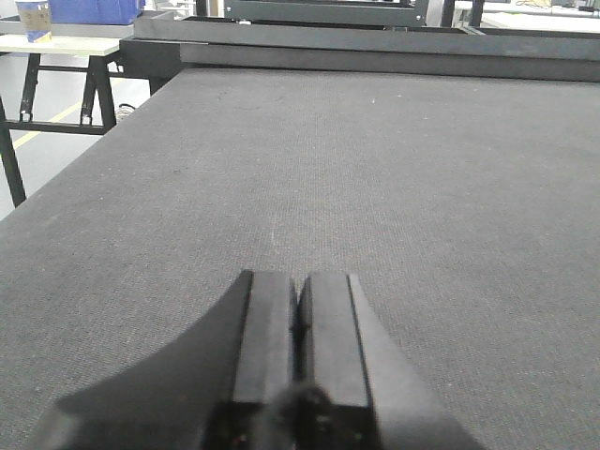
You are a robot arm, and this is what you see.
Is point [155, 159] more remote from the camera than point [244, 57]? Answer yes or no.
No
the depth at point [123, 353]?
The camera is separated from point [123, 353] by 26.2 centimeters.
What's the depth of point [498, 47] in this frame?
The depth of point [498, 47] is 92.0 centimeters.
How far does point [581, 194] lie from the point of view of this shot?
The z-distance from the camera to point [581, 194] is 47.9 centimeters.
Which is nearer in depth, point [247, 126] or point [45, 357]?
Measured from the camera, the closer of point [247, 126] and point [45, 357] is point [45, 357].
